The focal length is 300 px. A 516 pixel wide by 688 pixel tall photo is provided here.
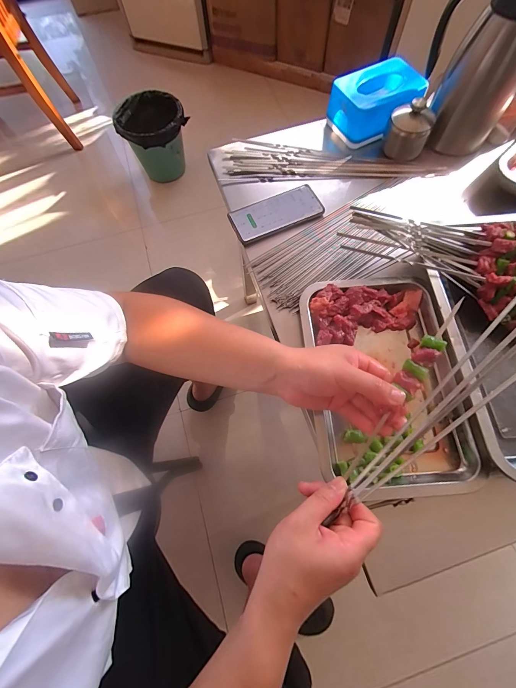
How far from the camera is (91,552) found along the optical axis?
26.1 cm

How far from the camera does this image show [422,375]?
326mm

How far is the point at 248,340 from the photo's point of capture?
0.366 meters

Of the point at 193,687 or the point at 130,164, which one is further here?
the point at 130,164

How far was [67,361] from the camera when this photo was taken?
0.320 m

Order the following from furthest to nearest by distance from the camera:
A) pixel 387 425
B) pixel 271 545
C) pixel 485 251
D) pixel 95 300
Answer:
pixel 485 251 > pixel 95 300 > pixel 387 425 > pixel 271 545

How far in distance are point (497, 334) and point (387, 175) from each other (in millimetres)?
360

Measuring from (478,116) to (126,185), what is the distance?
1.348 m

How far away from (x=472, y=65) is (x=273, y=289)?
19.93 inches

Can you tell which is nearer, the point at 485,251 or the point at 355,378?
the point at 355,378

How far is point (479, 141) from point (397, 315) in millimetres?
432

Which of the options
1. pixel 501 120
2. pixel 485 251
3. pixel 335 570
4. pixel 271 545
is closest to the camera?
pixel 335 570

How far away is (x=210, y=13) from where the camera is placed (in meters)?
1.454

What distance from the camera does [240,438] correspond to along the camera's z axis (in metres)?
0.962

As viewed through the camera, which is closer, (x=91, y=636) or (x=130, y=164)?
(x=91, y=636)

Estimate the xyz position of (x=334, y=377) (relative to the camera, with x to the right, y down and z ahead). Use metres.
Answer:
(0.081, 0.036, 0.324)

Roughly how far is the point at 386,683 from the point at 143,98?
202.3 cm

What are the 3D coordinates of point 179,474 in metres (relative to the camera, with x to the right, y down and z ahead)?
(-0.186, 0.309, 0.717)

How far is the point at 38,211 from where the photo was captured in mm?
1336

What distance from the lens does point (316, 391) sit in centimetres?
34.0

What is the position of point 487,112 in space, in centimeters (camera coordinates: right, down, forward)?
(41.9, -42.1, 55.2)

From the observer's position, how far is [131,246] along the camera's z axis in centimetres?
127.5

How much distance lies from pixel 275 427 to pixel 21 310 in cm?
79.1
